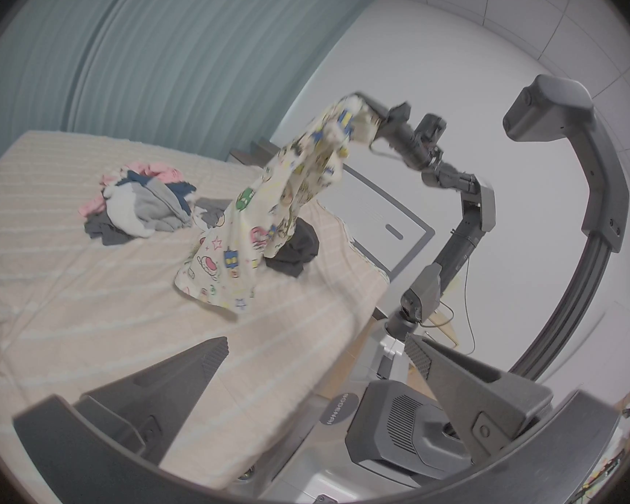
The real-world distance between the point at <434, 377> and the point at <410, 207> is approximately 53.1 inches.
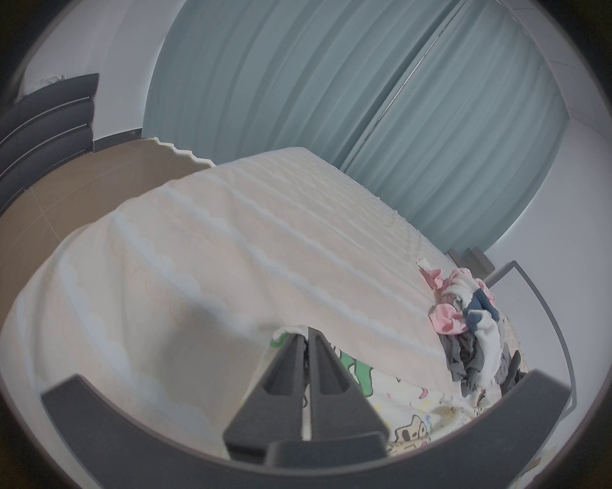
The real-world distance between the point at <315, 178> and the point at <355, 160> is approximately 24.4 inches.
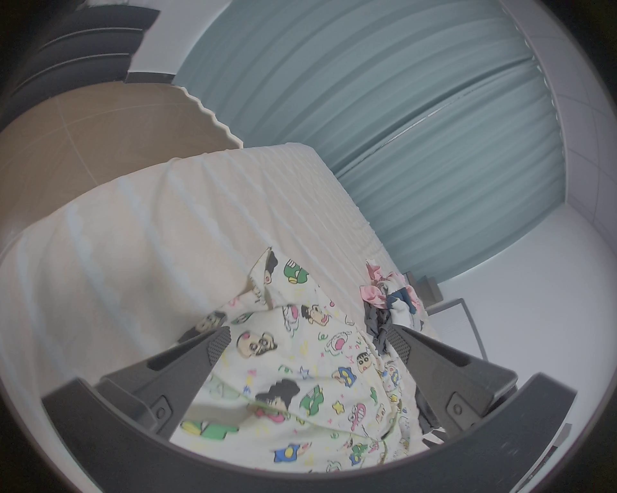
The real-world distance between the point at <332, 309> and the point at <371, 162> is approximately 43.8 inches.
